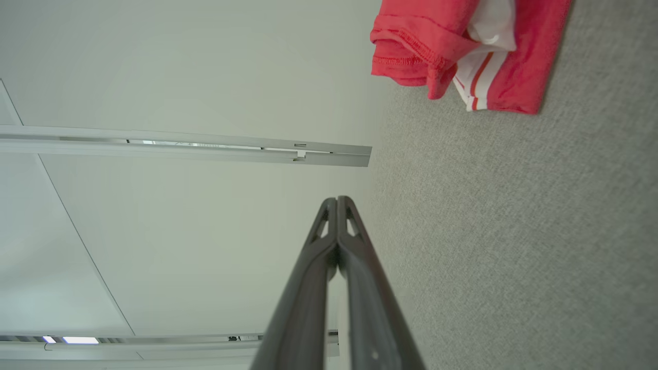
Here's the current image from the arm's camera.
Can you tell if point (x=148, y=110) is closer to the camera than point (x=559, y=281)? Answer yes or no.
No
Can you tell if the garment seen at (x=463, y=47) is closer to the camera than point (x=152, y=324)? Answer yes or no.
Yes
Can you tell if point (x=610, y=319) is closer to the camera than point (x=442, y=149)? Answer yes or no.
Yes
Can you tell if point (x=430, y=123) is closer to the camera than point (x=140, y=280)? Answer yes or no.
Yes
how far is it point (x=430, y=123) to the garment seen at (x=463, y=47)
0.112 m
